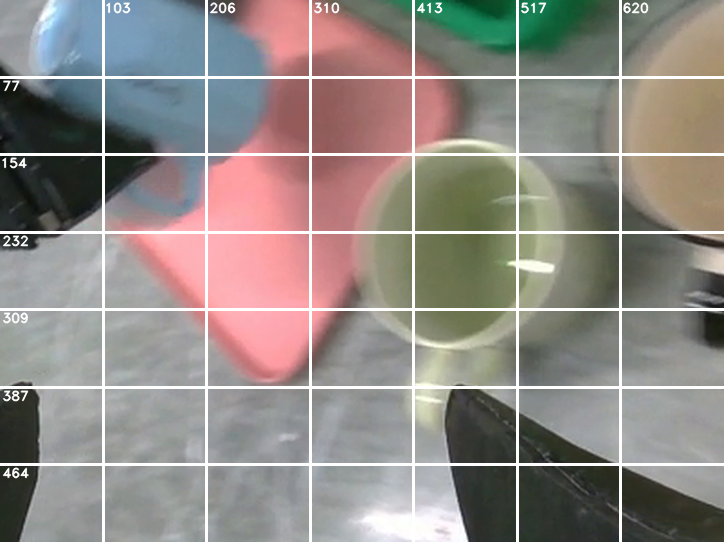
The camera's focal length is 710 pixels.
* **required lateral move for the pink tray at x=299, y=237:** Right
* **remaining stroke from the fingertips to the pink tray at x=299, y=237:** 24.7 centimeters
